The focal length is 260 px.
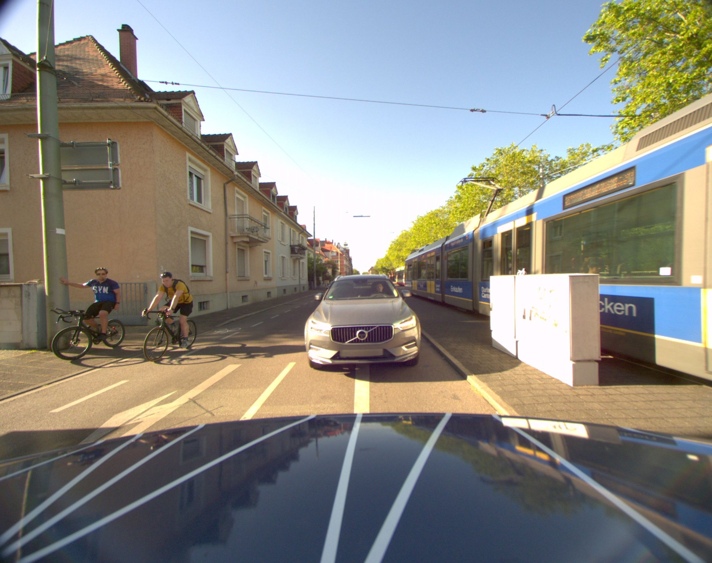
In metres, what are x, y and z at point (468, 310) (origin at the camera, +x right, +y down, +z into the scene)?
(3.85, 1.01, 8.95)

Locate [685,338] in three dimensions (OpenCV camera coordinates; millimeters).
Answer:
(3639, 628, 2849)

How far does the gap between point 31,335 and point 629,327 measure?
1111 centimetres

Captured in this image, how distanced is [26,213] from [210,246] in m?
5.70

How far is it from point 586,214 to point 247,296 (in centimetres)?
1643

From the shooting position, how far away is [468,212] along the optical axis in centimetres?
2796

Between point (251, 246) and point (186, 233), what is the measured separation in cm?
595

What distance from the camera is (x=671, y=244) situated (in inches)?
116

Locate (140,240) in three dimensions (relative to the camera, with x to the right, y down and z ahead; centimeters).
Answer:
(-756, -142, 931)

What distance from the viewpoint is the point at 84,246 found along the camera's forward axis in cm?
936

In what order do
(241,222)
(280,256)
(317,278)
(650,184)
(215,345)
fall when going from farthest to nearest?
(317,278) > (280,256) > (241,222) > (215,345) > (650,184)

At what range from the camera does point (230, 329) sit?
9.79 metres

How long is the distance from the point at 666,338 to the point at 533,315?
1.32m

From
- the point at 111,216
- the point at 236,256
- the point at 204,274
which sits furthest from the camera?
the point at 236,256

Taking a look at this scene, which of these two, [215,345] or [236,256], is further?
[236,256]

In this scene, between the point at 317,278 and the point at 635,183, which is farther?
the point at 317,278

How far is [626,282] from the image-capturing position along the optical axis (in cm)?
340

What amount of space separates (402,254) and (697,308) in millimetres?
69638

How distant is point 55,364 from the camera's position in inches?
215

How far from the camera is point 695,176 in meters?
2.75

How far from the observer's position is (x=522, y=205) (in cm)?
620

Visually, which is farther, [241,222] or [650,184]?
[241,222]

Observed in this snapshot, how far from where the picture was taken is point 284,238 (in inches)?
990
